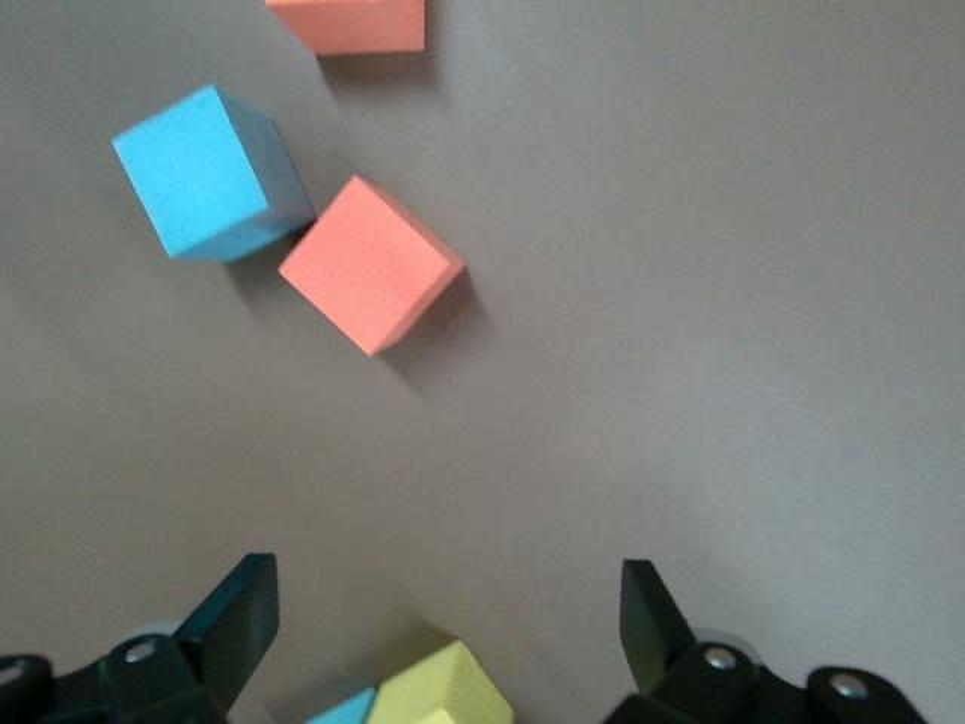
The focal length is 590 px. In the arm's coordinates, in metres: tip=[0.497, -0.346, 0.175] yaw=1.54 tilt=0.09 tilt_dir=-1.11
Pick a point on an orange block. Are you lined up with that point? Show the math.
Orange block: at (329, 26)
Where the gripper would land: (495, 434)
Gap right in the image ≈ -0.075 m
Gap up in the image ≈ 0.214 m
Image right, in the arm's axes = (cos(yaw), sin(yaw)) = (cos(1.54), sin(1.54)) = (0.031, 1.000)
Image up, in the arm's axes = (-sin(yaw), cos(yaw)) = (-1.000, 0.031)
Move = gap right * image right + gap up * image up = -0.075 * (0.031, 1.000) + 0.214 * (-1.000, 0.031) = (-0.216, -0.068) m
Target = tip + move = (0.497, -0.346) + (-0.216, -0.068) = (0.281, -0.414) m
Distance to move = sqrt((-0.216)^2 + (-0.068)^2) = 0.226 m
Lined up (within 0.02 m)? 0.226 >= 0.02, so no
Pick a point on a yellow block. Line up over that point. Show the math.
Yellow block: at (447, 690)
Where the gripper would land: (495, 434)
Gap right in the image ≈ -0.026 m
Gap up in the image ≈ -0.135 m
Image right, in the arm's axes = (cos(yaw), sin(yaw)) = (cos(1.54), sin(1.54)) = (0.031, 1.000)
Image up, in the arm's axes = (-sin(yaw), cos(yaw)) = (-1.000, 0.031)
Move = gap right * image right + gap up * image up = -0.026 * (0.031, 1.000) + (-0.135) * (-1.000, 0.031) = (0.134, -0.030) m
Target = tip + move = (0.497, -0.346) + (0.134, -0.030) = (0.631, -0.376) m
Distance to move = sqrt(0.134^2 + (-0.030)^2) = 0.137 m
Already lined up (within 0.02 m)? 0.137 >= 0.02, so no
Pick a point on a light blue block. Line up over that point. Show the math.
Light blue block: at (213, 174)
Where the gripper would land: (495, 434)
Gap right in the image ≈ -0.127 m
Gap up in the image ≈ 0.141 m
Image right, in the arm's axes = (cos(yaw), sin(yaw)) = (cos(1.54), sin(1.54)) = (0.031, 1.000)
Image up, in the arm's axes = (-sin(yaw), cos(yaw)) = (-1.000, 0.031)
Move = gap right * image right + gap up * image up = -0.127 * (0.031, 1.000) + 0.141 * (-1.000, 0.031) = (-0.145, -0.123) m
Target = tip + move = (0.497, -0.346) + (-0.145, -0.123) = (0.352, -0.469) m
Distance to move = sqrt((-0.145)^2 + (-0.123)^2) = 0.190 m
Already lined up (within 0.02 m)? 0.190 >= 0.02, so no
